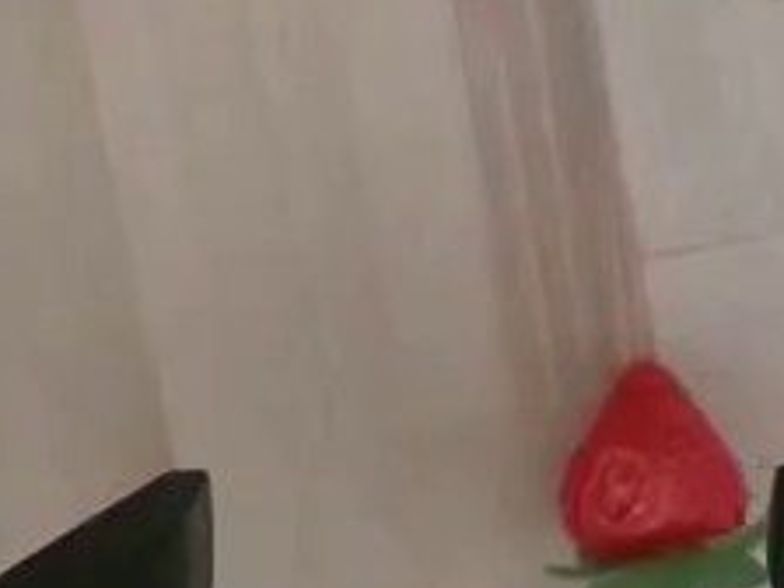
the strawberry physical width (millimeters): 29
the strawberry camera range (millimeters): 185
